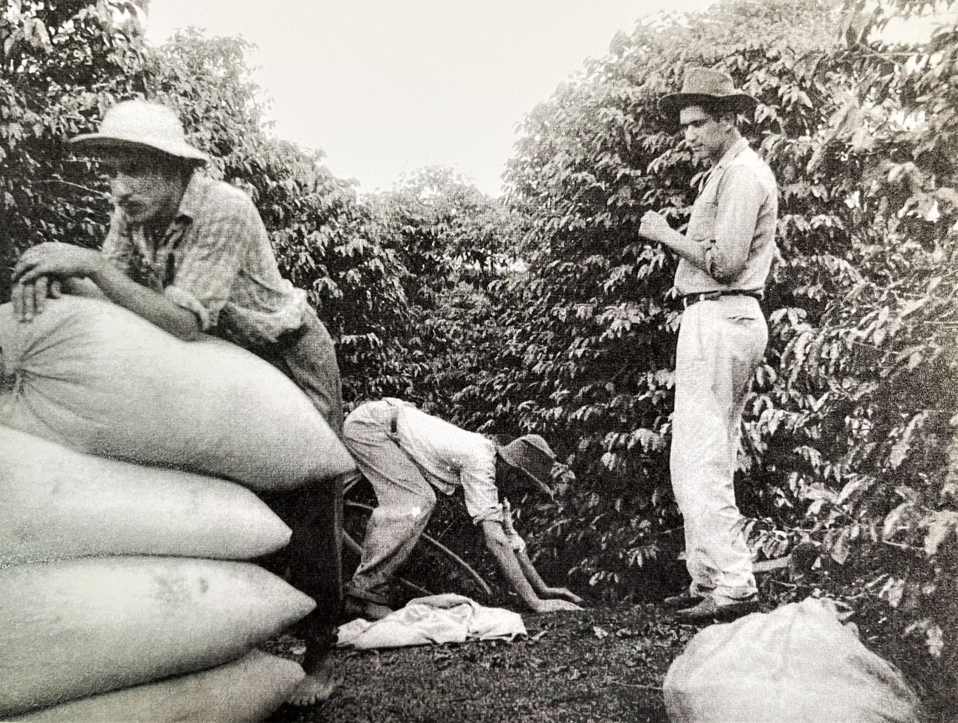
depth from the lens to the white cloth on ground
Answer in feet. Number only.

9

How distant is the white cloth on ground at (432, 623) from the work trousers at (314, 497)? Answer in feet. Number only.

2

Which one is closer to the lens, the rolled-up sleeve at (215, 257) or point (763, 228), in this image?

rolled-up sleeve at (215, 257)

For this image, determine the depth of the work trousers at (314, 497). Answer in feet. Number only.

8

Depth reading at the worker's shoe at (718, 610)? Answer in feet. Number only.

9

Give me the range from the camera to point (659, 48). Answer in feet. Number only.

10

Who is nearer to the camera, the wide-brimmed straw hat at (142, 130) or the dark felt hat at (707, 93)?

wide-brimmed straw hat

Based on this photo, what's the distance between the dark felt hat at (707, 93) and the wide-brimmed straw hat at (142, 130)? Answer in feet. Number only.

5

